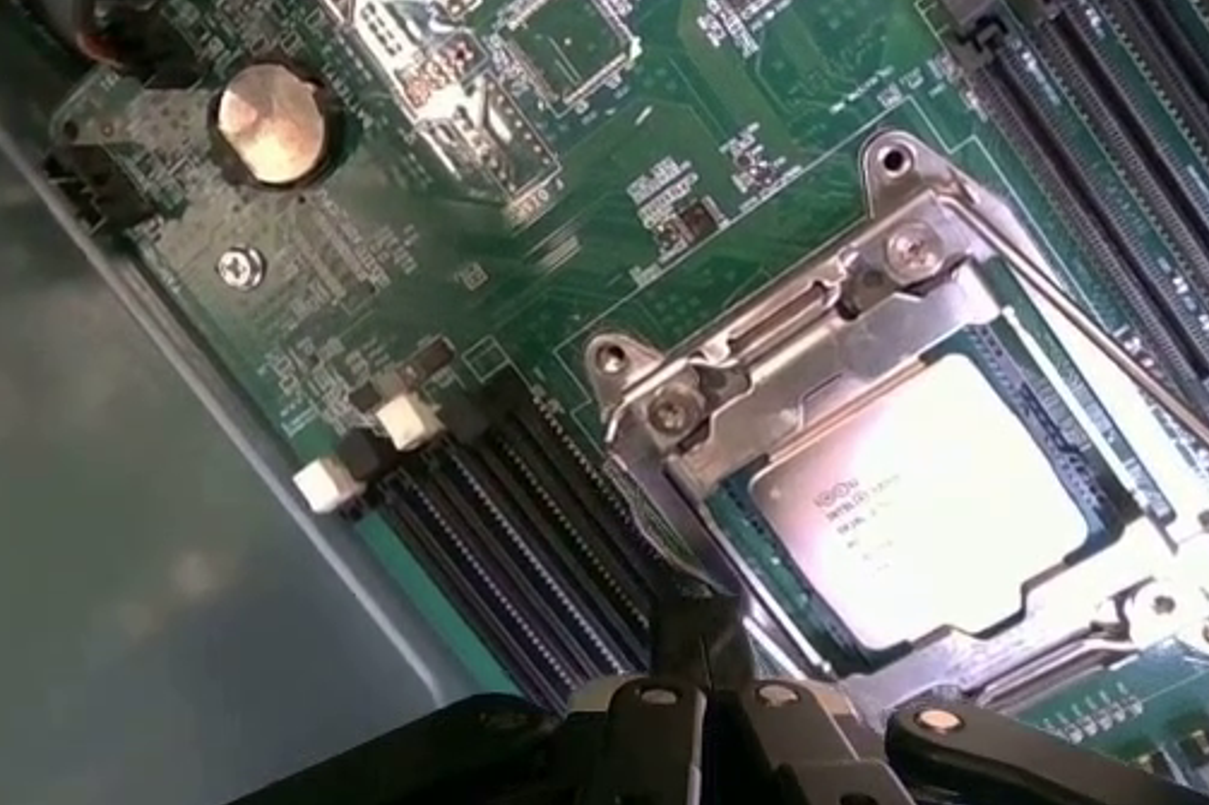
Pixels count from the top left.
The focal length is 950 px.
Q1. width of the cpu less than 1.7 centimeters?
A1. no

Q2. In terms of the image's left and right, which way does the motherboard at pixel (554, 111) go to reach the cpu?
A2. right

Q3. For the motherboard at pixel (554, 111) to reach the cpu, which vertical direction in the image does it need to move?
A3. down

